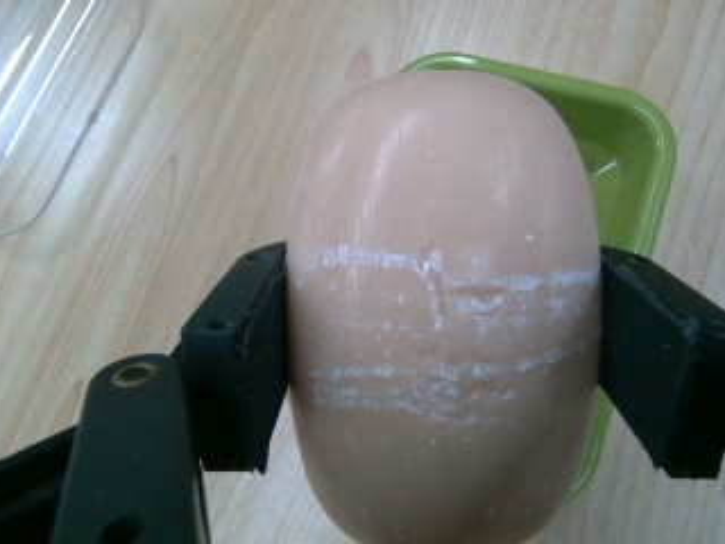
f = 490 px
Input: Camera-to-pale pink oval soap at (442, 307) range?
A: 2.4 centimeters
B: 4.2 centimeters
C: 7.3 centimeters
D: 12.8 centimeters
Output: C: 7.3 centimeters
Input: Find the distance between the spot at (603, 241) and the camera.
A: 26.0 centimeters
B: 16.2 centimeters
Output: B: 16.2 centimeters
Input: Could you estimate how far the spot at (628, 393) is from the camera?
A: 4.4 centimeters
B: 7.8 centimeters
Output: B: 7.8 centimeters
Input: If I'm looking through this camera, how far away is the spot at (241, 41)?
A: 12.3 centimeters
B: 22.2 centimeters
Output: B: 22.2 centimeters
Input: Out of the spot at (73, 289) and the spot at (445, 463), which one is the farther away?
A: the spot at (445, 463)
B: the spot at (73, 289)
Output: B: the spot at (73, 289)
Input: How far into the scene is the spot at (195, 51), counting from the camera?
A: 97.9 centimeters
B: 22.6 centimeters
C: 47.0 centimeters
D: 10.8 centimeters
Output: B: 22.6 centimeters
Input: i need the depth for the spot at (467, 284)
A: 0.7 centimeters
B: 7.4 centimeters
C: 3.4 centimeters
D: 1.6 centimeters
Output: B: 7.4 centimeters
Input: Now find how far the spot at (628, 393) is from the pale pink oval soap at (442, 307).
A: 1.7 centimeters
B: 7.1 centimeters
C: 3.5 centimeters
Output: C: 3.5 centimeters
